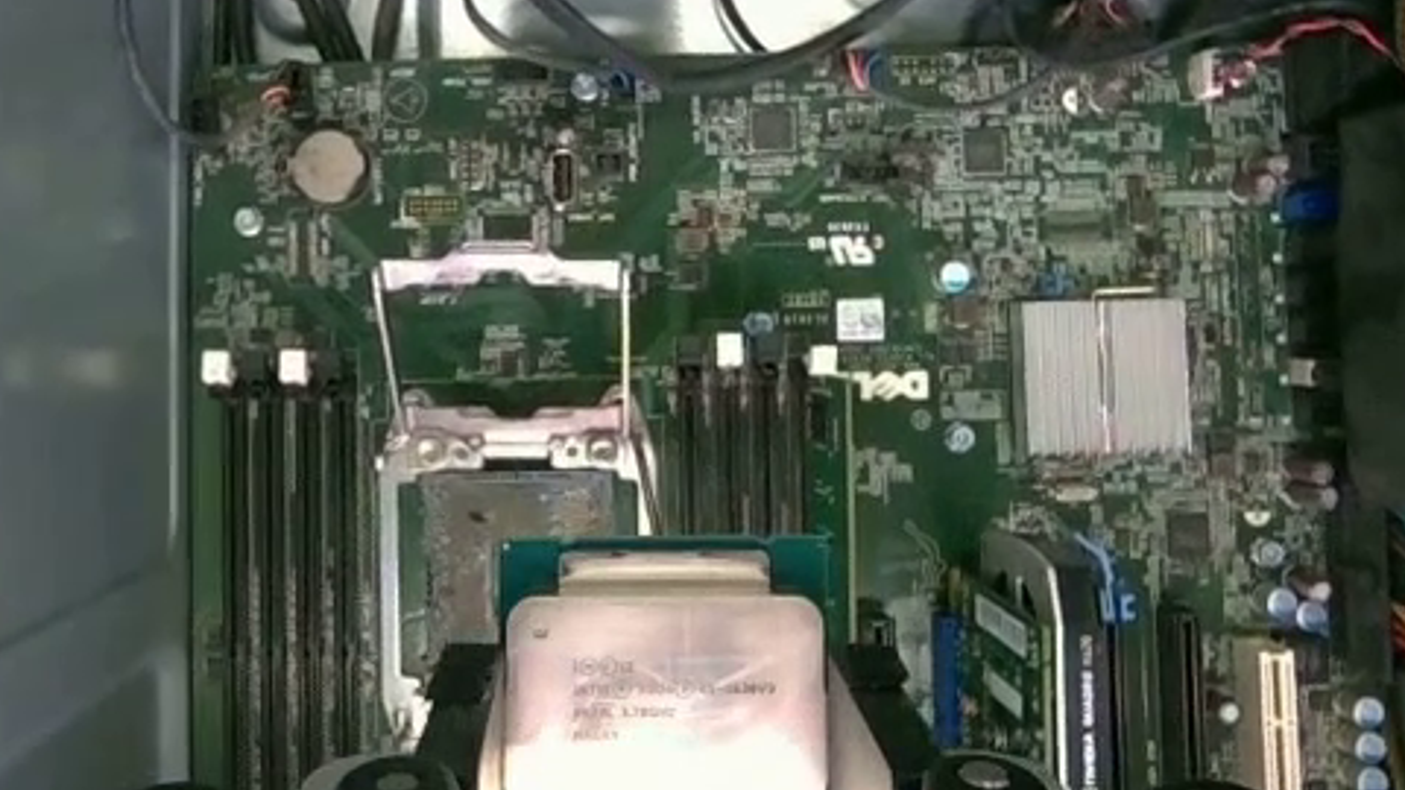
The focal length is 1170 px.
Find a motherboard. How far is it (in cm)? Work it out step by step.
Position in the image: (952, 326)
Opposite edges: (191, 424), (1318, 442)
Size in the image = √((1318 - 191)² + (442 - 424)²) = 1127 px
Physical size ≈ 30.8 cm
Depth = focal length · physical size / size in the image = 1170 · 30.8 / 1127 = 32.0 cm
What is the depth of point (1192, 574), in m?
0.312
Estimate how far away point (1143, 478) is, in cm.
31.4
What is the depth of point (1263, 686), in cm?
29.7
